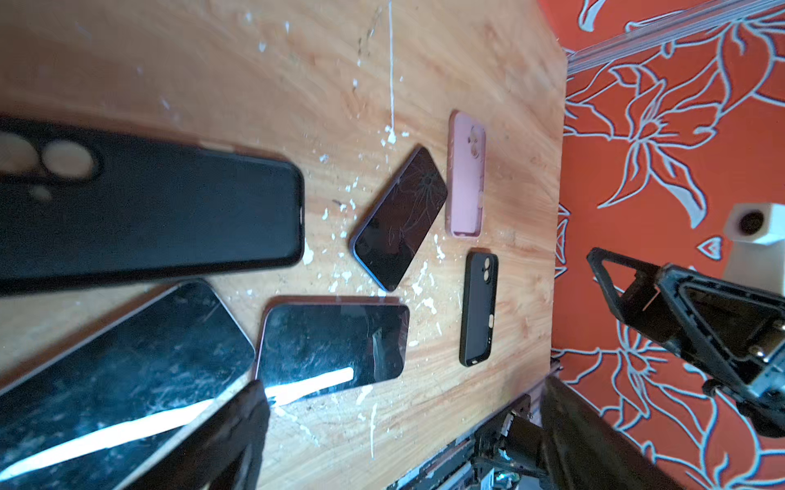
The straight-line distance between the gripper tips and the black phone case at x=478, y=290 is 334 mm.
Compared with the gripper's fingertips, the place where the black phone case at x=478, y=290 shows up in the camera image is higher.
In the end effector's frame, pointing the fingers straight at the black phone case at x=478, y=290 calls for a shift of 122 mm right and 161 mm down.
